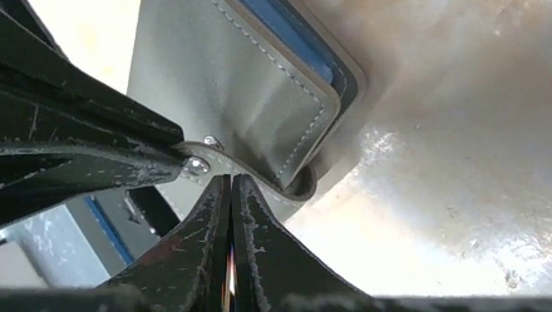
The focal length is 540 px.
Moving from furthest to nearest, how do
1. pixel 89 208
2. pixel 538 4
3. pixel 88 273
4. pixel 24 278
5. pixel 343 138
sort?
pixel 24 278, pixel 88 273, pixel 89 208, pixel 343 138, pixel 538 4

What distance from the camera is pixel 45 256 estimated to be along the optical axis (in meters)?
0.558

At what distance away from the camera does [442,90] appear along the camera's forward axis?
0.121 metres

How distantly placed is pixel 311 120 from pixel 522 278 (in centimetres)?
6.1

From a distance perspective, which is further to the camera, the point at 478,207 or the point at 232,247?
the point at 478,207

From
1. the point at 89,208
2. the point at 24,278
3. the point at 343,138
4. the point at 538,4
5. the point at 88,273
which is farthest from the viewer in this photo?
the point at 24,278

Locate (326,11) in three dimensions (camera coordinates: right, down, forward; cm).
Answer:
(1.3, -3.6, 13.4)

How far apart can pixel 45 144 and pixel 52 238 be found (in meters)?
0.431

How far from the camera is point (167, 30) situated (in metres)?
0.152

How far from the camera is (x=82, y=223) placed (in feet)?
1.278

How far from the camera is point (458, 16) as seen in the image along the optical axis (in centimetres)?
11.0

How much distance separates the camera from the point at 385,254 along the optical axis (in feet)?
0.537

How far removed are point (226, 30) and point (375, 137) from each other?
48mm

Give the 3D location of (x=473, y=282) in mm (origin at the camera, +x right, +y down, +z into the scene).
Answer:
(50, 32, 142)

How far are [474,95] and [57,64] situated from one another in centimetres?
9.1

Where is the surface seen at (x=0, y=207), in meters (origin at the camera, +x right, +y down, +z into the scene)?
(-0.070, 0.013, 0.135)

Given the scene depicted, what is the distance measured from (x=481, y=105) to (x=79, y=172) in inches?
3.75

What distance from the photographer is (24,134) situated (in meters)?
0.105

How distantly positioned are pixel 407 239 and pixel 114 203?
0.732 feet

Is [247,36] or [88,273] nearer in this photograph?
[247,36]

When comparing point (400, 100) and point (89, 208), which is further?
point (89, 208)

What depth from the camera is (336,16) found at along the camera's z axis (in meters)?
0.133

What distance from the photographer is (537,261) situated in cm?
12.5
